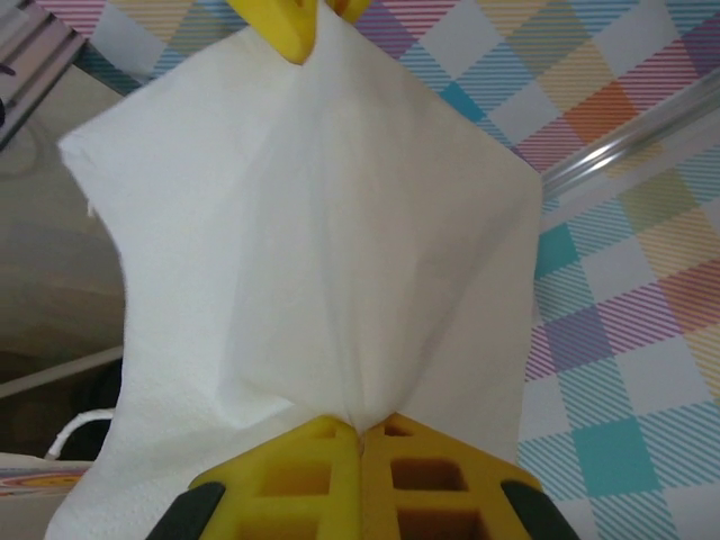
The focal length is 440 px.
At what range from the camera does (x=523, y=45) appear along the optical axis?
62.8 cm

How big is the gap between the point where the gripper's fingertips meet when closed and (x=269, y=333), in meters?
0.04

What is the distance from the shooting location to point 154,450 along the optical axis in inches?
4.87

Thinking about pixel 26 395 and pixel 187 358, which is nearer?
pixel 187 358

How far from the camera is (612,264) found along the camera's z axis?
686 mm

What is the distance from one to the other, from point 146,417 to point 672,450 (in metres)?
0.63

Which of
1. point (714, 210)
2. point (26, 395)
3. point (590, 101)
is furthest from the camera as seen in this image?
point (590, 101)

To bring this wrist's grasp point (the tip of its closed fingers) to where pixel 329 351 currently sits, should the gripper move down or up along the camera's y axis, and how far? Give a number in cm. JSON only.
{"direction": "up", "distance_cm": 1.8}

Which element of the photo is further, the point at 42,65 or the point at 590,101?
the point at 590,101

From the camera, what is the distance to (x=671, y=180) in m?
0.67

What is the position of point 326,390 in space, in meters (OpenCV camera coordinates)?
(-0.006, 0.025, 0.091)

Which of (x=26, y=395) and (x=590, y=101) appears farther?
(x=590, y=101)

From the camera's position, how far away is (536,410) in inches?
26.63

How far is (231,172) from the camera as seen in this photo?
0.463 feet

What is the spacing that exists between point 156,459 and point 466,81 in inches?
27.15

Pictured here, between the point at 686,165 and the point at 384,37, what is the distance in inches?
19.55

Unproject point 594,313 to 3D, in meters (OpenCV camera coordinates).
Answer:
(0.368, 0.064, 0.675)

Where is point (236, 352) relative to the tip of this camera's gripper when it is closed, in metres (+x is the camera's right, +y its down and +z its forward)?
(-0.033, -0.013, 0.027)

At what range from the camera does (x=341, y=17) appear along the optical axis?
4.44 inches

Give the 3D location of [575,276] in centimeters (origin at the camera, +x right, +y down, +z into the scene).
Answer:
(36.4, 0.8, 72.5)

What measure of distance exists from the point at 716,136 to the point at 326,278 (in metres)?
0.80

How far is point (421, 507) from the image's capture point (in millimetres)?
58

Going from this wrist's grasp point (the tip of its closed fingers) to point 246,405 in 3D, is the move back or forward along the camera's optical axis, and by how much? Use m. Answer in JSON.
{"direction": "forward", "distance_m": 0.021}

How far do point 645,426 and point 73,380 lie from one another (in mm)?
644

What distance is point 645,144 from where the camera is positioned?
28.58 inches

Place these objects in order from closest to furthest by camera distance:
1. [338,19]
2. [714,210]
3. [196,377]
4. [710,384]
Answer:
[338,19] < [196,377] < [710,384] < [714,210]

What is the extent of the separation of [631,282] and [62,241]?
2.497 ft
